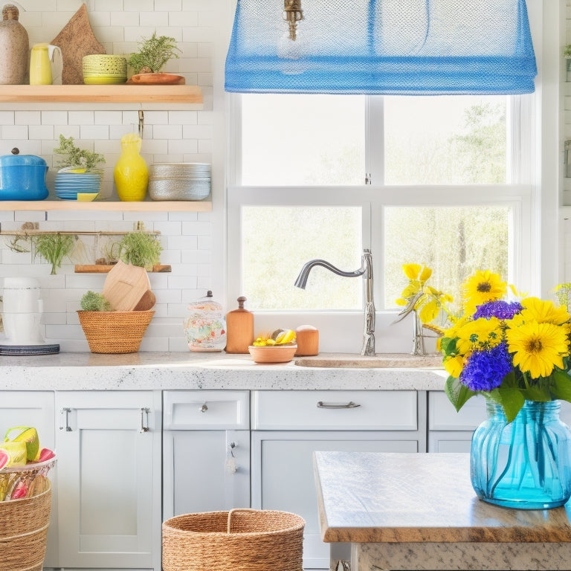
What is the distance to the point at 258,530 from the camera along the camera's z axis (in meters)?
2.74

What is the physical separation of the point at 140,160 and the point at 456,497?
9.21ft

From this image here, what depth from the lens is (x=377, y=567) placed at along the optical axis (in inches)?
56.7

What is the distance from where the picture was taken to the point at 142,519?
3.29 metres

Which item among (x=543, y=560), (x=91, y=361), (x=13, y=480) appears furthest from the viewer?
(x=91, y=361)

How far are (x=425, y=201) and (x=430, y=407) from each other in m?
1.27

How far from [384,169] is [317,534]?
1.90 m

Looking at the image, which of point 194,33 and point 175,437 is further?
point 194,33

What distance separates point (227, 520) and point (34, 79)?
96.2 inches

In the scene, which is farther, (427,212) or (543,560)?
(427,212)

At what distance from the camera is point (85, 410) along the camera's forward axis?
330cm

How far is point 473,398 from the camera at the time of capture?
131 inches

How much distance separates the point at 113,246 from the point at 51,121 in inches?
28.8

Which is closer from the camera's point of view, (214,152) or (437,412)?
(437,412)

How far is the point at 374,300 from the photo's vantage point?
408cm

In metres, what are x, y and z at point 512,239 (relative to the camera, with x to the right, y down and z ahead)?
(1.20, -0.25, 4.11)

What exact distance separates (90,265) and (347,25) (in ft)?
5.91

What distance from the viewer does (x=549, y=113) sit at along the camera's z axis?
157 inches

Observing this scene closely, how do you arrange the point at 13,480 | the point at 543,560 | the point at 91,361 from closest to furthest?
the point at 543,560
the point at 13,480
the point at 91,361

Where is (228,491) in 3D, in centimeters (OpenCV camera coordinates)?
(-24, 87, 328)

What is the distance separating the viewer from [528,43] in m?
3.91

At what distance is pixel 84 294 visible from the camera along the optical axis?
4.07 meters

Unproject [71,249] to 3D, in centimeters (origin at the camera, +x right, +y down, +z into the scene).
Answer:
(-112, -19, 406)
